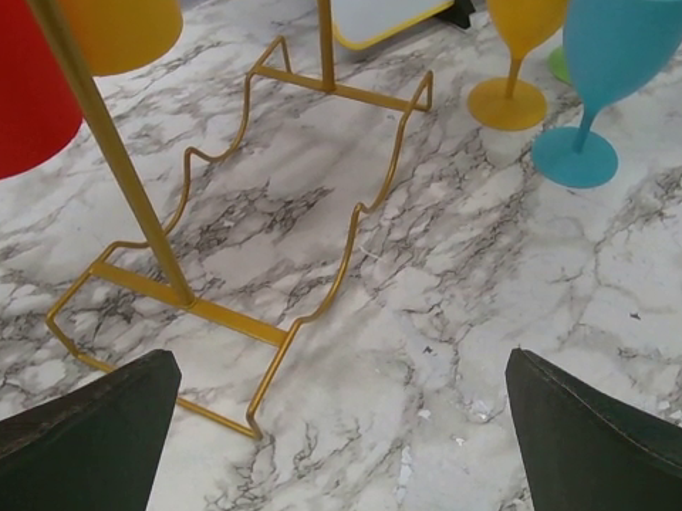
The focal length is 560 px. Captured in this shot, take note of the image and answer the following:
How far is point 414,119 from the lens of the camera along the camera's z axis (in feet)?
1.731

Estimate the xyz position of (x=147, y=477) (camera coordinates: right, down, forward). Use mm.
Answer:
(-45, 52, 127)

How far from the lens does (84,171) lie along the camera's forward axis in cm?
51.4

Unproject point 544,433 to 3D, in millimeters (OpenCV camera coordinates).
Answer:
(44, 38, 116)

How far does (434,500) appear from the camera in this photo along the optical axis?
325 mm

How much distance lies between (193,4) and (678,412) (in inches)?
25.27

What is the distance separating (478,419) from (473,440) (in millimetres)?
15

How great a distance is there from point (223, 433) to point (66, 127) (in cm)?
20.4

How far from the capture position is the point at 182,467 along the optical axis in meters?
0.347

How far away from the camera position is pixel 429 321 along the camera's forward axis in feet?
1.306

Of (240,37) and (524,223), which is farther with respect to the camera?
(240,37)

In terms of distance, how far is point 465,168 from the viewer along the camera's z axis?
0.486 m

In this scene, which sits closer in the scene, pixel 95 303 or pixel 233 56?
pixel 95 303

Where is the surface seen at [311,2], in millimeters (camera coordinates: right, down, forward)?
(-33, -290, 658)

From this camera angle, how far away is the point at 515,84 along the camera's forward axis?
1.692 ft

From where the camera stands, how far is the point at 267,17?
2.110 ft

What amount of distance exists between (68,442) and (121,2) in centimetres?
24.2

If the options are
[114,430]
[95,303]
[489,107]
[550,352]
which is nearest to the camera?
[114,430]

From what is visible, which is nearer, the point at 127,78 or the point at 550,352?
the point at 550,352

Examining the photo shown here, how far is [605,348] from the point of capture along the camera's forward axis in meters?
0.375

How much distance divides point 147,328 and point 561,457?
358 millimetres

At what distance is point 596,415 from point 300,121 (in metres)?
0.476

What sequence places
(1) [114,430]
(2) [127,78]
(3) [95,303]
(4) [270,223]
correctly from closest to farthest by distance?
(1) [114,430], (3) [95,303], (4) [270,223], (2) [127,78]
